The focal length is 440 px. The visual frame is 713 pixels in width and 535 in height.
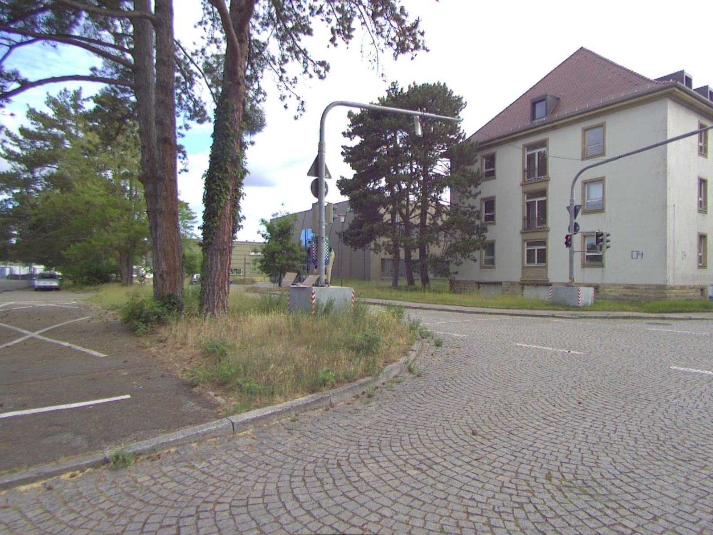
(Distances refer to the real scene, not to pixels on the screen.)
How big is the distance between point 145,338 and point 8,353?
2120 mm

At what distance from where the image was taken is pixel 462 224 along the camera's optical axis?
34384mm

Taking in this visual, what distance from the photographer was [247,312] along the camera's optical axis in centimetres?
1045

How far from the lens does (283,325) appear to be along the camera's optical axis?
32.2 ft

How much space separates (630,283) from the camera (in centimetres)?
2767

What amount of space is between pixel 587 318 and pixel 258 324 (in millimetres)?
11634

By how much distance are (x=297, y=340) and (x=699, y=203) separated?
32574 millimetres

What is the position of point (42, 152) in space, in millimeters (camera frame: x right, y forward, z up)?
(-27665, 37781, 9718)

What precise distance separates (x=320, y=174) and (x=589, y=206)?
23.9 metres

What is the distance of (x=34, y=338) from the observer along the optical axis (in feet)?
27.3

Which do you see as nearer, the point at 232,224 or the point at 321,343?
the point at 321,343

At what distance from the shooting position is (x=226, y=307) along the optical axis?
11321 millimetres

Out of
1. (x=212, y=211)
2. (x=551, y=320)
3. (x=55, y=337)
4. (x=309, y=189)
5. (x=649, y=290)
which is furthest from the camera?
(x=649, y=290)

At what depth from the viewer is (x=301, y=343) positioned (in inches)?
301

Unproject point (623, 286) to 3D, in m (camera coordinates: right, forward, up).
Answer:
(16.66, 28.00, -1.17)

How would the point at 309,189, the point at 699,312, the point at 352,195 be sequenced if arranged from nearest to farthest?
the point at 309,189
the point at 699,312
the point at 352,195

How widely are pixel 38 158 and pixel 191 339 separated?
135 feet

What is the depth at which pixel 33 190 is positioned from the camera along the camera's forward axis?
111ft

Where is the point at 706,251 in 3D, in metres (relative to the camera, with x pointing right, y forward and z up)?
(23.50, 30.38, 1.05)

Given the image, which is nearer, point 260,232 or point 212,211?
point 212,211

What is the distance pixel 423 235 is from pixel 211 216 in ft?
74.5

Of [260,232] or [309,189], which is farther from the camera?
[260,232]

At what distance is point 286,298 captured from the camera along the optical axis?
13.0 m
